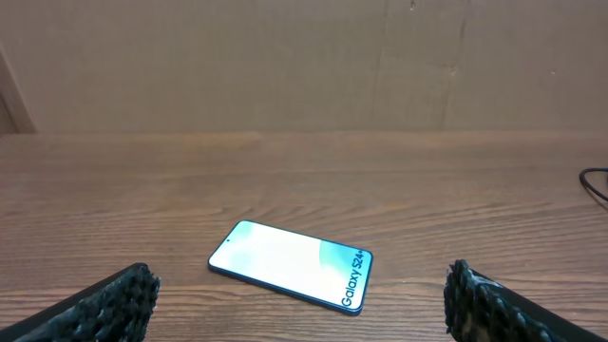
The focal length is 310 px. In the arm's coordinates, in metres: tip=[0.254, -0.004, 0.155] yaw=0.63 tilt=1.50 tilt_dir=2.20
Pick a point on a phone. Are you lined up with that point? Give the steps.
Phone: pixel (315, 270)
Where the gripper would land, going straight down: below the picture
Gap right in the picture ≈ 0.015 m
Gap up in the picture ≈ 0.148 m
Picture right, in the arm's axes = (cos(yaw), sin(yaw)) = (cos(0.63), sin(0.63)) = (0.808, 0.589)
Picture up, in the arm's axes = (-sin(yaw), cos(yaw)) = (-0.589, 0.808)
Move = gap right · picture right + gap up · picture up = 0.015 · (0.808, 0.589) + 0.148 · (-0.589, 0.808) = (-0.075, 0.128) m
Target = tip + move = (0.254, -0.004) + (-0.075, 0.128) = (0.179, 0.124) m
Length of the move = √((-0.075)² + 0.128²) = 0.148 m
Lined up (within 0.02 m)? 0.148 ≥ 0.02, so no
